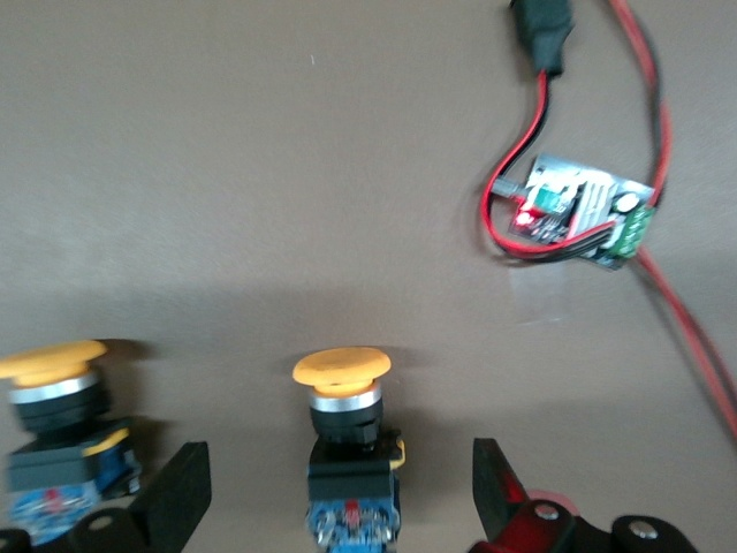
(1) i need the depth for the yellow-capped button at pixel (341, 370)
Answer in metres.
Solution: Its depth is about 0.17 metres.
